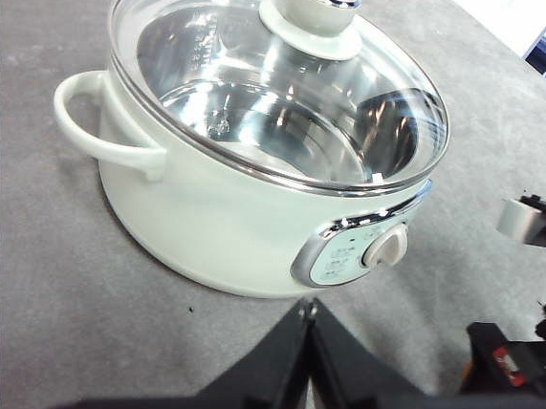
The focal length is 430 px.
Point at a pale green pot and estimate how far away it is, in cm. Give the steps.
Pixel: (216, 206)
Edge pixels: (75, 147), (447, 147)
Apparent size = 447 - 75 = 372 px
Physical size ≈ 22.9 cm
Depth = focal length * physical size / apparent size = 430 * 22.9 / 372 = 26.5 cm
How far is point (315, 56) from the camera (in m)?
0.270
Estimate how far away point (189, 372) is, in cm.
28.9
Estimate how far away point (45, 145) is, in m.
0.365
